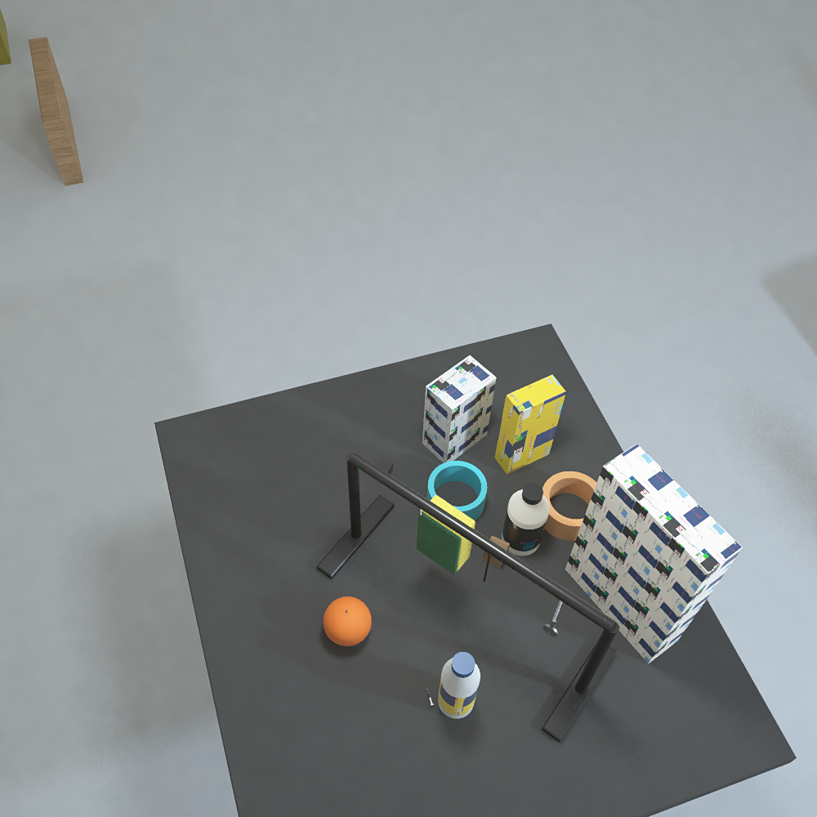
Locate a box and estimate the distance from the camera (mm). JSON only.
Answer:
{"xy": [529, 423], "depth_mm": 1413}

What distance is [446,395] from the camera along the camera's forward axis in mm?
1405

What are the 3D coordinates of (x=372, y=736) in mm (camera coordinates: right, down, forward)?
(-49, 456, 1259)

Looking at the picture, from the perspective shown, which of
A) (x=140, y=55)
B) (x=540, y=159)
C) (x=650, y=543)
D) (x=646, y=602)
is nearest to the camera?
(x=650, y=543)

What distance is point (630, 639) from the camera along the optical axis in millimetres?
1340

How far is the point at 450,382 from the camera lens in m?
1.420

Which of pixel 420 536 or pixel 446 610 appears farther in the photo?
pixel 446 610

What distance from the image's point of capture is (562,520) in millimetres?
1411

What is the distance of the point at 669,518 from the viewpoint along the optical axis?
3.694 feet

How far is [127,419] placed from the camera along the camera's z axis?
2.430 m

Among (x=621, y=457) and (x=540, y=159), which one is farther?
(x=540, y=159)

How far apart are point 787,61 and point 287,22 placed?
1.937 meters

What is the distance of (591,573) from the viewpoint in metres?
1.345

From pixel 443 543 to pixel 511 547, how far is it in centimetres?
20.5

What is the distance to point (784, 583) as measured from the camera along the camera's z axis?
2191 millimetres

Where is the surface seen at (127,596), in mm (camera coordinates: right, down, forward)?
(-660, 443, 2133)

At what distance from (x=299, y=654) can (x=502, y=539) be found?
1.184 feet

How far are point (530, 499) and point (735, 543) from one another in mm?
309
